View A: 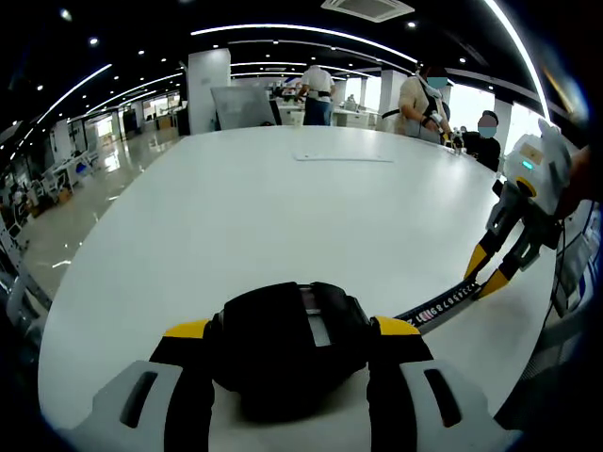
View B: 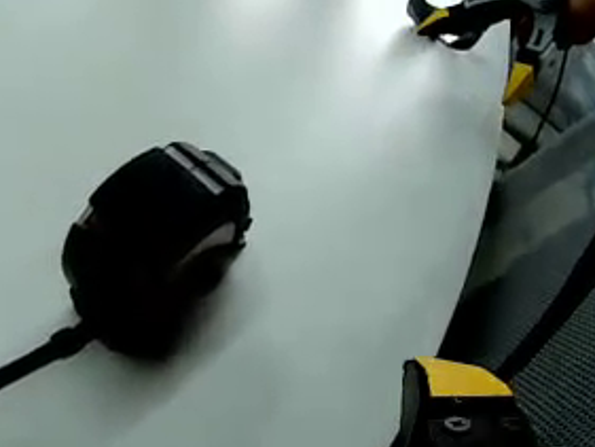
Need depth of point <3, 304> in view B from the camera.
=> ~18.6 cm
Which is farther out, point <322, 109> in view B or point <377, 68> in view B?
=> point <377, 68> in view B
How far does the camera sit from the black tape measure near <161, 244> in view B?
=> ~15.7 cm
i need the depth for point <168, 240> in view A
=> ~22.9 cm
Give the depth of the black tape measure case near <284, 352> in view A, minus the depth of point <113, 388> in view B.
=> -12.3 cm
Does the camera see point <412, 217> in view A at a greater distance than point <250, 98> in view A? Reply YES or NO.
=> NO
